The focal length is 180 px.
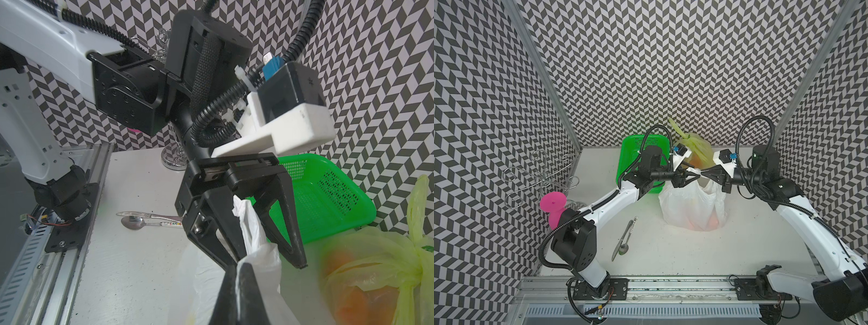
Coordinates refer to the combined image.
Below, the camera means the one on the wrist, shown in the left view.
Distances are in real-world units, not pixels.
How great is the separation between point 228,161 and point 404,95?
48.7cm

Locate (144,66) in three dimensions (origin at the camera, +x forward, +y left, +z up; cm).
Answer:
(21.8, 8.2, 10.2)

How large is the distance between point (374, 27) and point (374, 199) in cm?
40.6

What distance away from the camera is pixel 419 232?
288 mm

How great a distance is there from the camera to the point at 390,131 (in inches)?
16.41

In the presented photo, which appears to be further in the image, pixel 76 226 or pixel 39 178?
pixel 76 226

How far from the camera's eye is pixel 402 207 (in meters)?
0.401

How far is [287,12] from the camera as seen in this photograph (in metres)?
0.619

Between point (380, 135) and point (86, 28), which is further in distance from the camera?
point (380, 135)

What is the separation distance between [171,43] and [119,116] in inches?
3.74

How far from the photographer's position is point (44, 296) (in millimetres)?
368

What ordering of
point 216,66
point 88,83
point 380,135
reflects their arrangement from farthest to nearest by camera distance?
point 380,135 → point 88,83 → point 216,66

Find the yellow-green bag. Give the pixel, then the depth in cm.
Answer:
(393, 270), 26.2 cm

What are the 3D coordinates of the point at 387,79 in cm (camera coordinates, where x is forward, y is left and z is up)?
(42.1, -40.8, 18.7)

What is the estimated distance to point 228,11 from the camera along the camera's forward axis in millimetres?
591

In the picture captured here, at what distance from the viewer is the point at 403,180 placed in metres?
0.394

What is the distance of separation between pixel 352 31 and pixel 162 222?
71.8 cm

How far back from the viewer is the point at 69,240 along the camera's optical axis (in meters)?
0.444
